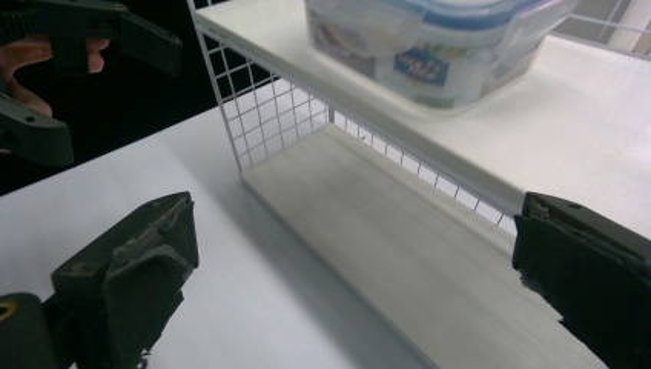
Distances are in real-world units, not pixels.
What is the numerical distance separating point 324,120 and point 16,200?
1.354ft

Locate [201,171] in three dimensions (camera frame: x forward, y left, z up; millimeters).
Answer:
(439, 162, 17)

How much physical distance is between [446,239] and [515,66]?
8.14 inches

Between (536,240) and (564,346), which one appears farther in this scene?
(564,346)

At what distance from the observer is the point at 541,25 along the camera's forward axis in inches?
5.78

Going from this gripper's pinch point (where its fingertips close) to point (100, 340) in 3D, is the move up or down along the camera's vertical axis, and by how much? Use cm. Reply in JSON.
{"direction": "down", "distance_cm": 1.9}

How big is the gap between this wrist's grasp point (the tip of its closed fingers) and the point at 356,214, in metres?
0.252

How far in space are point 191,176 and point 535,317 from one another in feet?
1.318

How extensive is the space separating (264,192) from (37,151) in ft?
0.855

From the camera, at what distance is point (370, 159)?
420mm

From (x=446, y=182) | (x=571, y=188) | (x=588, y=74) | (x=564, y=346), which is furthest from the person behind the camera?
(x=446, y=182)

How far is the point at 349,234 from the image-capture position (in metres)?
0.344

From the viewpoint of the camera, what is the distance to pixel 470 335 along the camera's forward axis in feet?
0.881

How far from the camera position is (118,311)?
5.6 cm

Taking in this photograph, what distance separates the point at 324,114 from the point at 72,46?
0.350 meters

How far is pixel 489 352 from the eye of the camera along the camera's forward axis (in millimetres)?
259

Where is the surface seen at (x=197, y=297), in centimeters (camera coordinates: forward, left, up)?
(31.7, 12.2, -10.8)

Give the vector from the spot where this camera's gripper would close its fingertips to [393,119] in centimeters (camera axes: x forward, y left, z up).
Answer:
(4.8, -2.4, 3.8)

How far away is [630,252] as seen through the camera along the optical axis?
0.063m

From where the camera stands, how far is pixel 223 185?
0.421 metres

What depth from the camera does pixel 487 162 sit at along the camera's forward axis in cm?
13.6

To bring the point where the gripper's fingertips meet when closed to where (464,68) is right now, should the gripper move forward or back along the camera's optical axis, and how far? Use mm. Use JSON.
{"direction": "forward", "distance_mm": 22}

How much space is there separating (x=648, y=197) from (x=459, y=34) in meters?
0.091

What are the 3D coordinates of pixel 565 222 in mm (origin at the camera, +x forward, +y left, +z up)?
(77, -56, -9)

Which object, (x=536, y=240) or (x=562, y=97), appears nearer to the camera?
(x=536, y=240)

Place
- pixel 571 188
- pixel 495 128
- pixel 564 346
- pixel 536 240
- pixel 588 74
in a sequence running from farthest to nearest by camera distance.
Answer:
pixel 564 346 > pixel 588 74 > pixel 495 128 > pixel 571 188 > pixel 536 240

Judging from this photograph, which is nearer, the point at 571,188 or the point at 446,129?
the point at 571,188
